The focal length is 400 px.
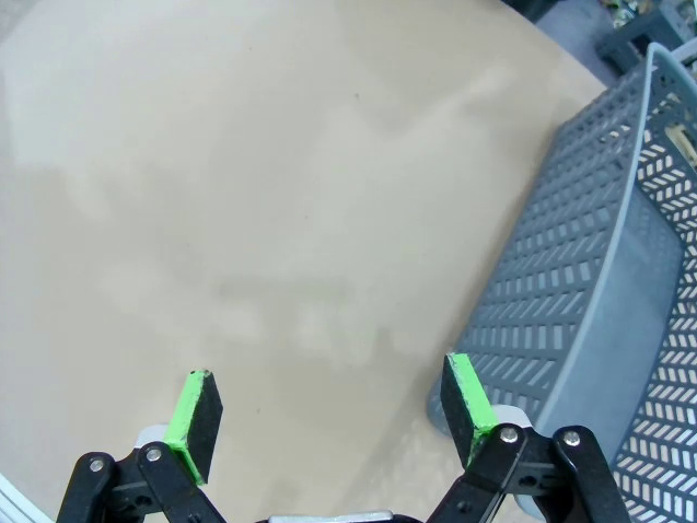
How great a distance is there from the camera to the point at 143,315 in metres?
0.22

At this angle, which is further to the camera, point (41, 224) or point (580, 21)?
point (580, 21)

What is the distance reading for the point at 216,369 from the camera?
0.23 metres

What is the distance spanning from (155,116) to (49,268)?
0.417 ft

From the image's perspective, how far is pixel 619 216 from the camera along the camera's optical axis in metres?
0.15

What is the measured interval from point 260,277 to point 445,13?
10.86 inches

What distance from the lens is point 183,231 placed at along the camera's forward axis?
0.23 m

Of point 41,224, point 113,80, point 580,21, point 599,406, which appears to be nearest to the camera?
point 41,224

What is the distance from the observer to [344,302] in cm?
24.7

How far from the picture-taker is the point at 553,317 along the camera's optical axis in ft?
0.54

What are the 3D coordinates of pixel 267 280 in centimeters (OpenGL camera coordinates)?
(-5.0, -1.2, -24.1)

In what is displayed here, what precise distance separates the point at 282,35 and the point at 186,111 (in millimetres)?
94

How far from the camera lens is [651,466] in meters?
0.22

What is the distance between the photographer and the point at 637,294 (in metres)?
0.29

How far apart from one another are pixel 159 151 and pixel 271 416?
0.19m

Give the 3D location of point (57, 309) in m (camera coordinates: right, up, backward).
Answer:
(-0.192, -0.030, -0.212)

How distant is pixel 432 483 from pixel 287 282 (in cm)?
17.0

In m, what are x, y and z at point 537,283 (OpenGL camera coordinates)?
(0.103, -0.012, -0.200)

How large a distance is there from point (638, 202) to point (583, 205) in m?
0.19

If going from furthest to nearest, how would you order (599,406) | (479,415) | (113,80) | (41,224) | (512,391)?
(599,406), (113,80), (41,224), (512,391), (479,415)

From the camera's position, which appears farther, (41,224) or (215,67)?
(215,67)

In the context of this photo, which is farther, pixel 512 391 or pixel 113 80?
pixel 113 80

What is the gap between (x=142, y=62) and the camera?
0.24m
